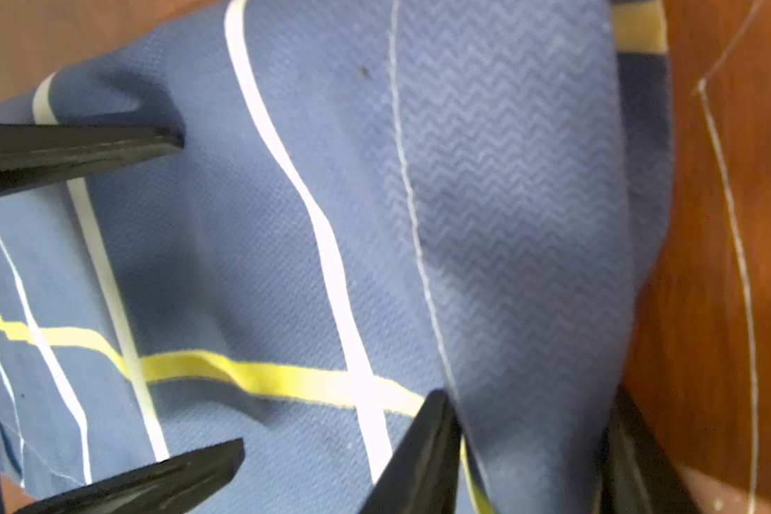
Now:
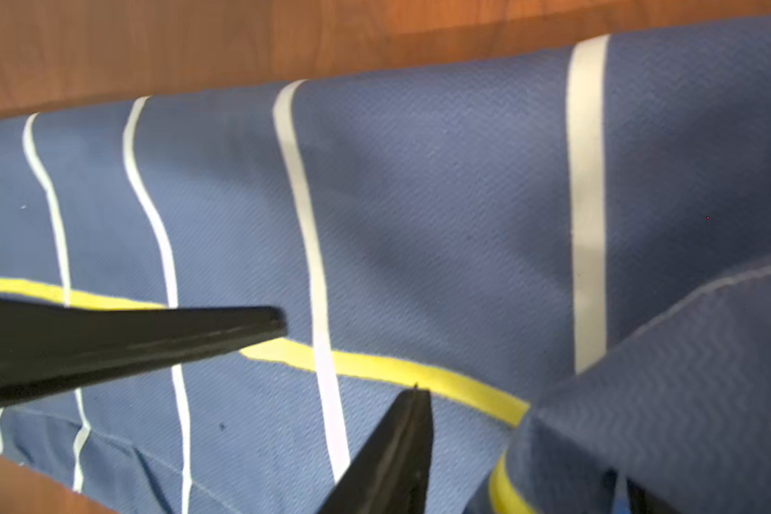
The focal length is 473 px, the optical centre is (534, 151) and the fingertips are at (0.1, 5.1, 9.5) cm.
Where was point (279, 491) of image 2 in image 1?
[55, 441]
